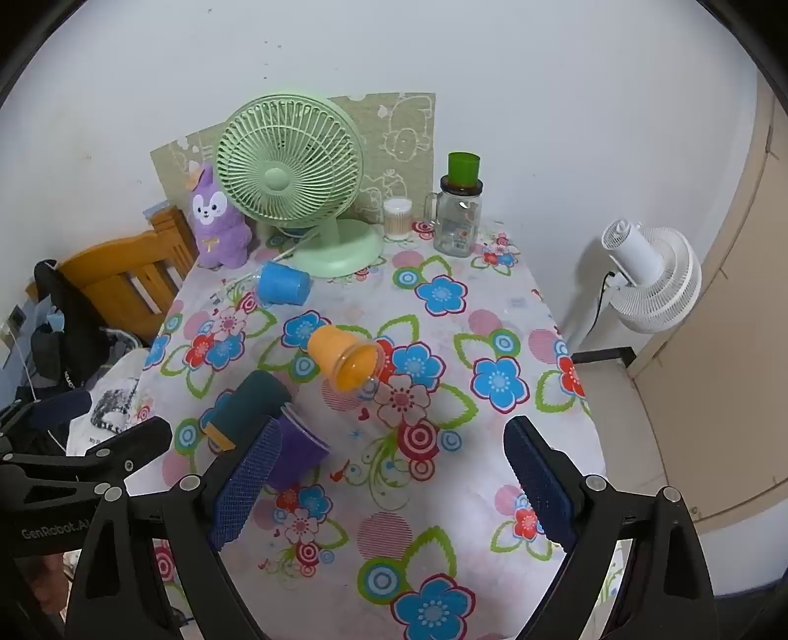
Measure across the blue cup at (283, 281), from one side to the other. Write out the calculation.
Real span ~ 6.4 cm
Edges: (283, 305), (284, 265)
Apparent span = sqrt((284 - 283)**2 + (305 - 265)**2) = 40 px
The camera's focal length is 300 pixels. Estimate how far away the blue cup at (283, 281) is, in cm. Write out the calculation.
Depth = focal length * real span / apparent span = 300 * 6.4 / 40 = 48.0 cm
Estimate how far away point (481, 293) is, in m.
0.486
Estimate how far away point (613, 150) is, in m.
0.463
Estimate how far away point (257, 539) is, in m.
0.266
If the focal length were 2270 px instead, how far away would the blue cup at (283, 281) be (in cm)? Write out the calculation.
Depth = focal length * real span / apparent span = 2270 * 6.4 / 40 = 363.2 cm
